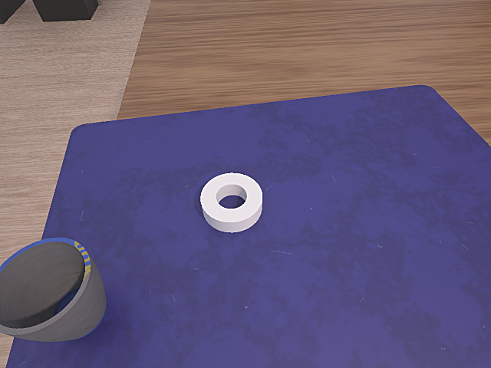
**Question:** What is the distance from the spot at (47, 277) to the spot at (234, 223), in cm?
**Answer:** 16.3

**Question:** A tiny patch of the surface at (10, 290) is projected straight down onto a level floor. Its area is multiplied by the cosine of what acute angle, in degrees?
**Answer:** 84

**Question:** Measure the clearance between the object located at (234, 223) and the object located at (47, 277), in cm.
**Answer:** 10.7

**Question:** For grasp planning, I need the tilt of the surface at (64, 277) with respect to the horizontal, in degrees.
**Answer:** 76

